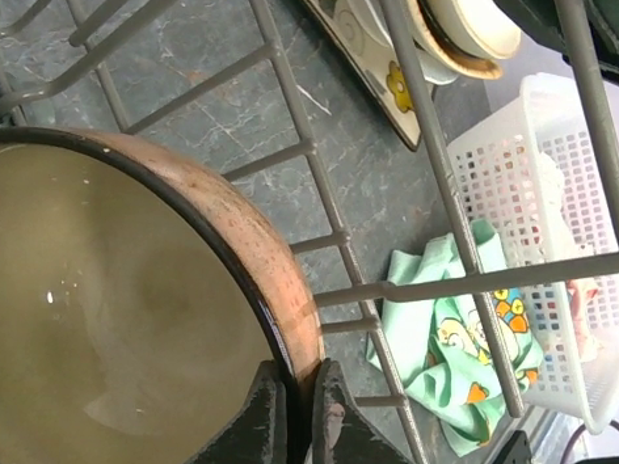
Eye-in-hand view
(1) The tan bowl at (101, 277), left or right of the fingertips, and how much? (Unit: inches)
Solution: left 2.7 inches
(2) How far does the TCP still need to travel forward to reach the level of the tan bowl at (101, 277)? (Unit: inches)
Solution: 1.9 inches
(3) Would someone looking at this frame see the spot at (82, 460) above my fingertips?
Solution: no
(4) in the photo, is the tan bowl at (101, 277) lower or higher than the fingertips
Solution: higher
